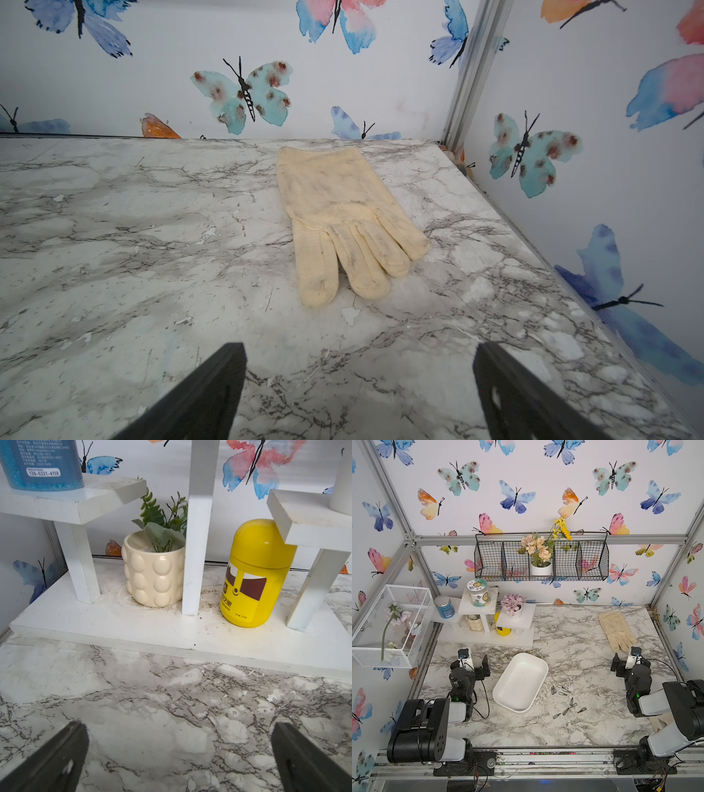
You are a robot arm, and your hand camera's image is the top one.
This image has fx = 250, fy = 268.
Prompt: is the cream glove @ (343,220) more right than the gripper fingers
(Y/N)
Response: N

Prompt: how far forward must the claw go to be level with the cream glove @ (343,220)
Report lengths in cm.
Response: 17.1 centimetres or so.

